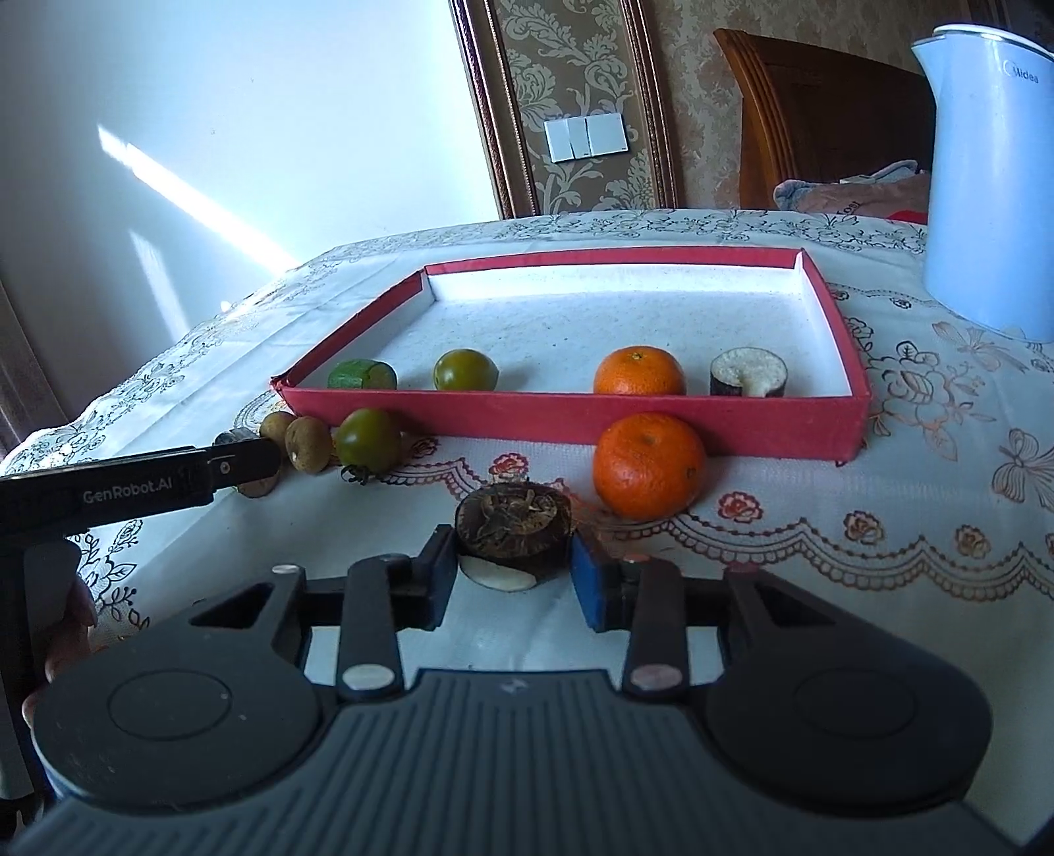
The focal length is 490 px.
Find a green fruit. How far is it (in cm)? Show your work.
Position in the image: (459, 369)
Endpoints: (434, 369), (498, 370)
Span in the image = sqrt((498 - 434)**2 + (370 - 369)**2) = 64 px
True span ~ 3.5 cm
Distance = focal length * true span / span in the image = 490 * 3.5 / 64 = 26.8 cm
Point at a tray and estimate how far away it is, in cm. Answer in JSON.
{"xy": [547, 316], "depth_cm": 35.3}
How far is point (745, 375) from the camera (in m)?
0.19
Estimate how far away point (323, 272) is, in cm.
67.3
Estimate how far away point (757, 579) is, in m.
0.08
